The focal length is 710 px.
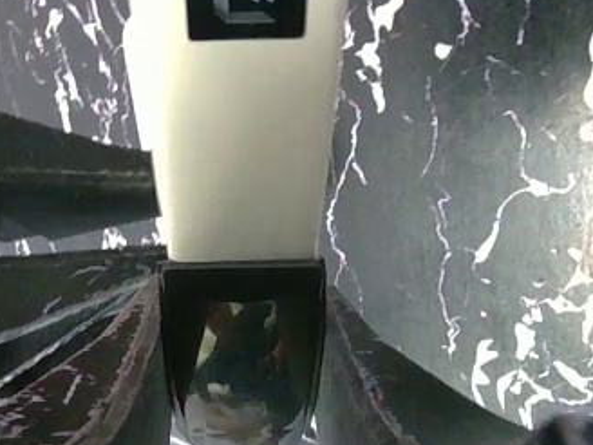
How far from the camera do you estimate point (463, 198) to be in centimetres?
26.7

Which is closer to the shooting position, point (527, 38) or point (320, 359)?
point (320, 359)

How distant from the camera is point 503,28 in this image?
0.236 m

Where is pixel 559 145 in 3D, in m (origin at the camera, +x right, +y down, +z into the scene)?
(0.086, -0.025, 0.237)

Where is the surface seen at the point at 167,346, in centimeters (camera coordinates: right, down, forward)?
(-2.0, 1.9, 10.8)

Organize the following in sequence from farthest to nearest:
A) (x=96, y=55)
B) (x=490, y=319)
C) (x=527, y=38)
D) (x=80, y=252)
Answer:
(x=96, y=55), (x=490, y=319), (x=527, y=38), (x=80, y=252)

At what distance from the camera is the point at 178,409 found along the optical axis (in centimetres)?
8.3

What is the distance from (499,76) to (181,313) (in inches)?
6.64

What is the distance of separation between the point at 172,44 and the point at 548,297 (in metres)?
0.209

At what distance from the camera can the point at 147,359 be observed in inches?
4.00

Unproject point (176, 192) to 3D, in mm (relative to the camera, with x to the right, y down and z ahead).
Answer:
(-17, -4, 98)

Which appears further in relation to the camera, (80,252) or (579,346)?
(579,346)

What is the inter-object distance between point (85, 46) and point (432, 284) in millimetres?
234

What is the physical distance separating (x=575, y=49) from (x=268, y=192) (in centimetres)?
16.0

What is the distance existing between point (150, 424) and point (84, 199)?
10.5 centimetres

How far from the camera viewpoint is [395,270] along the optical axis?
29.8cm

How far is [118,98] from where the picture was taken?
0.385m

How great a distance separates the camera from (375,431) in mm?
79

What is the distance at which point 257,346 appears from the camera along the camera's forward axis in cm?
11.4

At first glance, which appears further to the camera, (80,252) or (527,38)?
(527,38)

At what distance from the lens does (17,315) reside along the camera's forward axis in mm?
141

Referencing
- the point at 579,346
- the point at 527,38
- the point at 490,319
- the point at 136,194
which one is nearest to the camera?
the point at 136,194

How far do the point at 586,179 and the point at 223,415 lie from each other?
0.529ft
